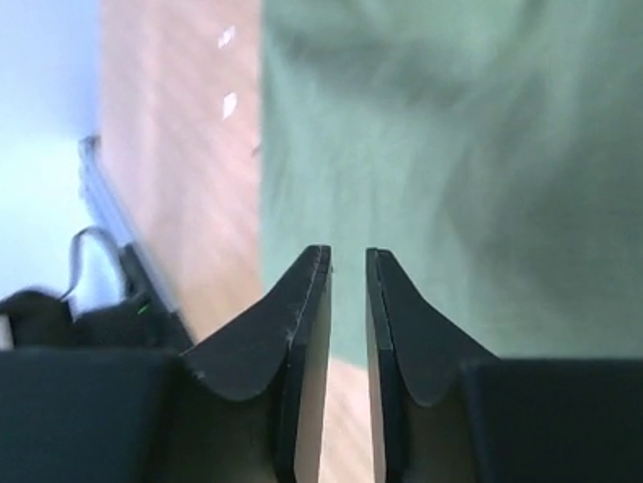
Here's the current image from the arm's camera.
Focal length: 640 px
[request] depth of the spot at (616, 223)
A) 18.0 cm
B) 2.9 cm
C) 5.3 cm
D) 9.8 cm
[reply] A)
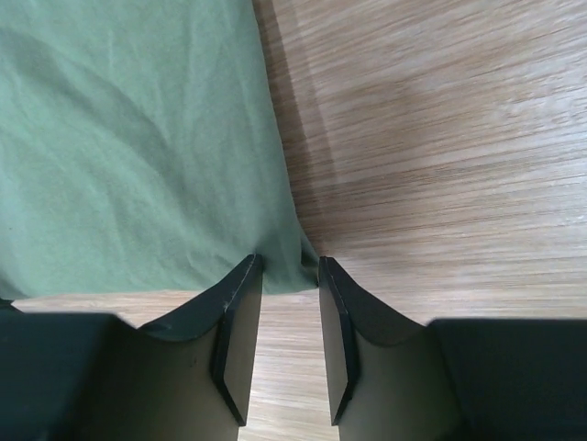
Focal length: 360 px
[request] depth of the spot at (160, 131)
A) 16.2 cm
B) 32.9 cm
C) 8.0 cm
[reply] A)
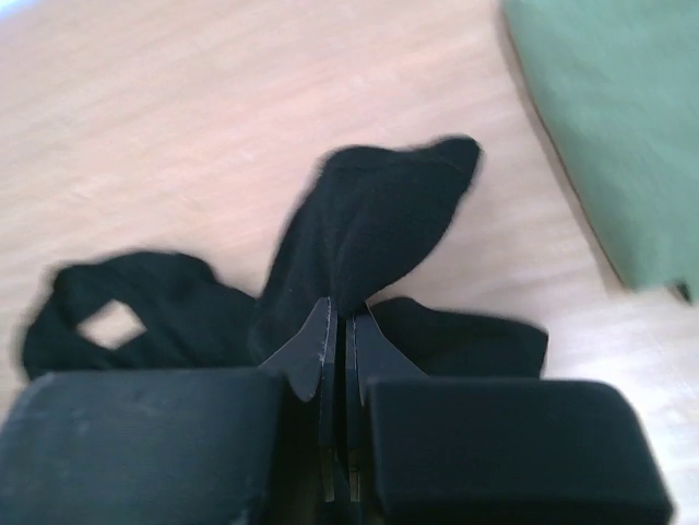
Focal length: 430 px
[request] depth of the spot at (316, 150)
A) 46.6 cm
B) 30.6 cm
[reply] B)
